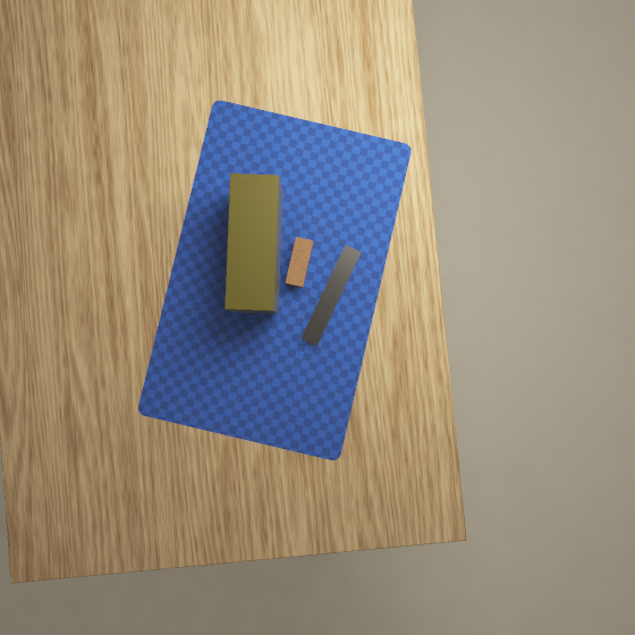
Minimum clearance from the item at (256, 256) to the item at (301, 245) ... 12 mm
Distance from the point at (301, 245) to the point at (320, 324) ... 154 mm
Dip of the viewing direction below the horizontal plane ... 88 degrees
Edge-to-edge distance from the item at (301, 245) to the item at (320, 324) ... 38 mm
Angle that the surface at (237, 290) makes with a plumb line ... 90 degrees
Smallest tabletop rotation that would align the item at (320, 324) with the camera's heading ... 26 degrees
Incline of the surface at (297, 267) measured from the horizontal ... 0 degrees
